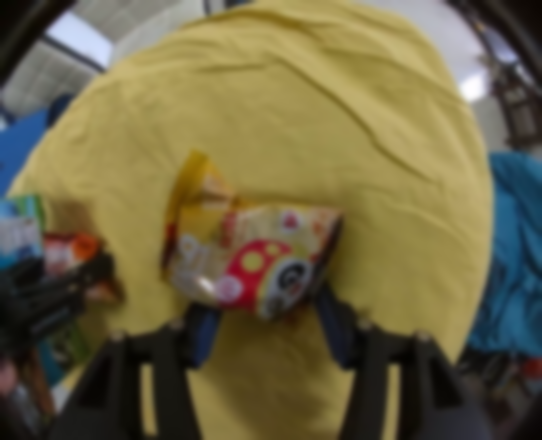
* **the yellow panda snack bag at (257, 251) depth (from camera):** 7.1 cm.
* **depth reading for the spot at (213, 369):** 12.9 cm.
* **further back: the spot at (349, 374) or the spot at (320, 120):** The spot at (349, 374).
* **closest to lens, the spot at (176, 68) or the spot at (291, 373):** The spot at (176, 68).
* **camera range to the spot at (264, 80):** 8.9 cm.
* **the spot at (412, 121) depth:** 8.2 cm.
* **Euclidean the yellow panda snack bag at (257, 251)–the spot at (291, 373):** 11.0 cm.
